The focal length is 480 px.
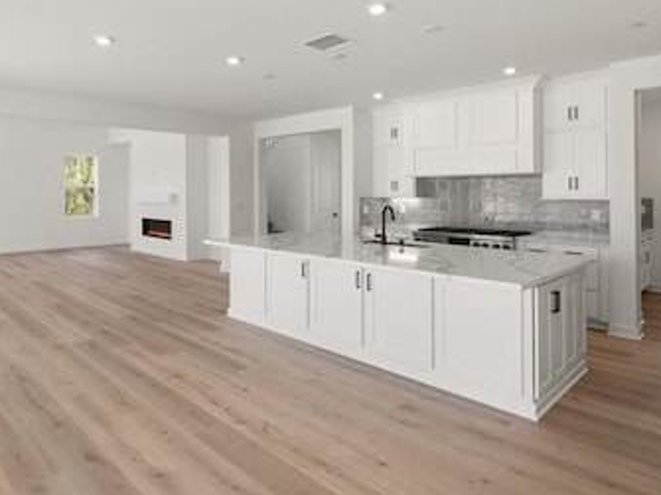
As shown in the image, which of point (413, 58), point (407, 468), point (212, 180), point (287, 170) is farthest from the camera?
point (287, 170)

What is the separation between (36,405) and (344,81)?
4.35m

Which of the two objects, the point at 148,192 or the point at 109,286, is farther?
the point at 148,192

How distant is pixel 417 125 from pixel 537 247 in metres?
2.01

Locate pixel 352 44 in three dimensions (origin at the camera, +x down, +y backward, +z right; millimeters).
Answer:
(-1724, -4011, 151)

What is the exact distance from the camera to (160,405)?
9.74 feet

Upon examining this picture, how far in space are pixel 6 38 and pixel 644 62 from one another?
5538 mm

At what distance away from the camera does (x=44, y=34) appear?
126 inches

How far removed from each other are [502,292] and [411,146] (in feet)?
11.9

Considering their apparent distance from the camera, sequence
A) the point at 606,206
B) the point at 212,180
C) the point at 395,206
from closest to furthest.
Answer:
1. the point at 606,206
2. the point at 395,206
3. the point at 212,180

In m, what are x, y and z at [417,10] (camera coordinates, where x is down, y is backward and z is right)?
(-1.64, -3.34, 0.56)

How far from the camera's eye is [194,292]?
6.14 m

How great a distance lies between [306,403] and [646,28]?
368 cm

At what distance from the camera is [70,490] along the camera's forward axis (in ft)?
6.87

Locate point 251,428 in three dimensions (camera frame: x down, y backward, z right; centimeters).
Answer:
(99, -279, -47)

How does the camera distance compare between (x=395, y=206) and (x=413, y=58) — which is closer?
(x=413, y=58)

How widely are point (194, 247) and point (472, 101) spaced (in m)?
5.37

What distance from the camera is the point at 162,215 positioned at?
9379mm

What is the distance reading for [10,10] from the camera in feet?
8.89

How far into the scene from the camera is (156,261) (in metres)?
8.63

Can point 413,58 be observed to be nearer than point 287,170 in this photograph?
Yes

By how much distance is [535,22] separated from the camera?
3726 mm

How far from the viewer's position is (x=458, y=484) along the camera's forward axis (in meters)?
2.48
